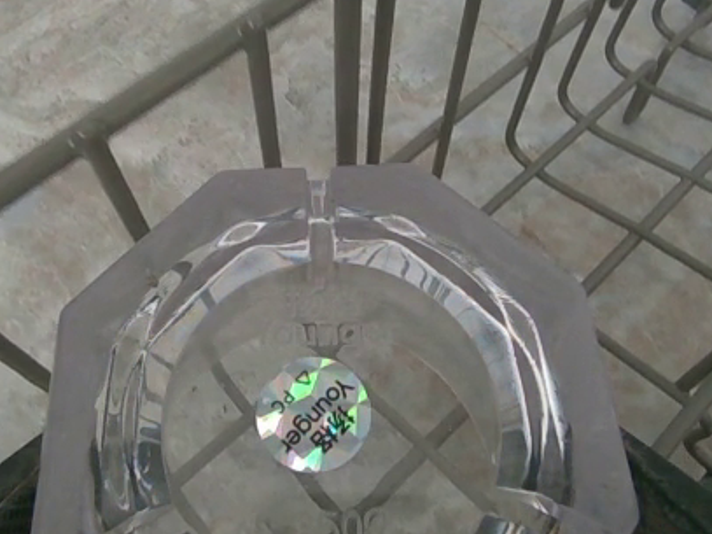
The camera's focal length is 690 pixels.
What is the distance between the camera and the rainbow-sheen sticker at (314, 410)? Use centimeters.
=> 9.1 cm
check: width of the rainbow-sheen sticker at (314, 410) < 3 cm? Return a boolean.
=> true
